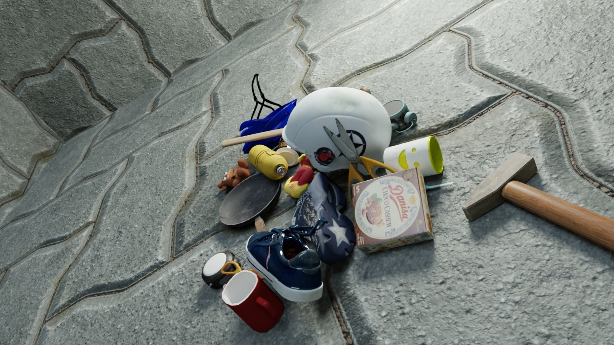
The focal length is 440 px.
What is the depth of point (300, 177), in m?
1.13
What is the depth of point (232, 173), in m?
1.34
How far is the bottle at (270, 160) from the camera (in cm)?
122.1
